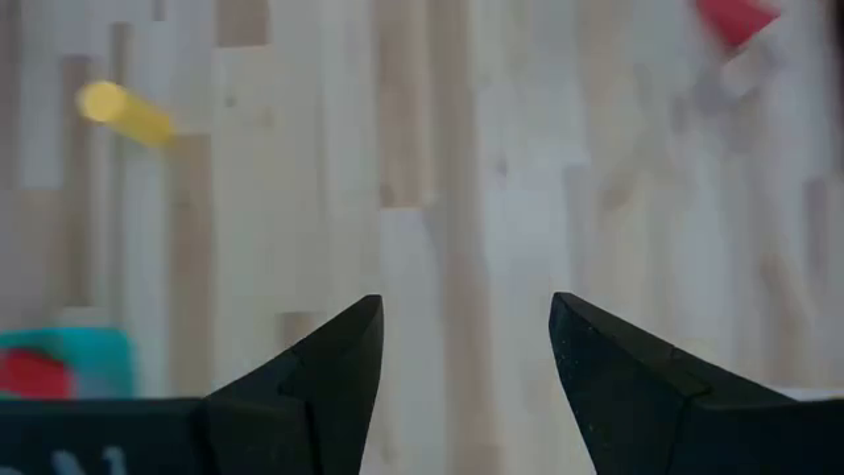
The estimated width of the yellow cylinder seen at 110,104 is 0.029 m.
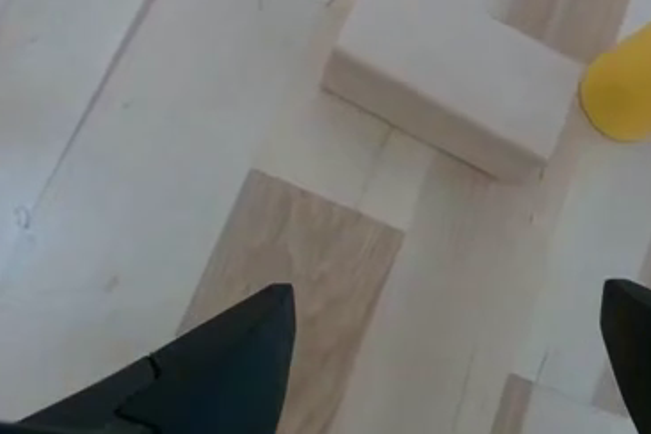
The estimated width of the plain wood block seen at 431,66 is 0.037 m.
